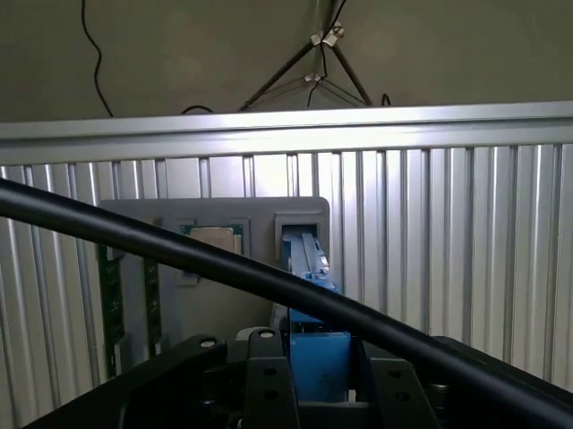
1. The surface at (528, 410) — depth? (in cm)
It's about 7.9 cm away.
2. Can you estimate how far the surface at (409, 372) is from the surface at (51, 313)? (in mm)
roughly 353 mm
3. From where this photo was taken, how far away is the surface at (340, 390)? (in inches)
Roughly 4.5 in.
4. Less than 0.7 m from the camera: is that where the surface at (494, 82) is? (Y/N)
N
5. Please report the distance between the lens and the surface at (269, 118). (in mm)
About 313 mm from the camera.
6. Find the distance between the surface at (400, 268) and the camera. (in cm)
Somewhere near 32.7 cm.
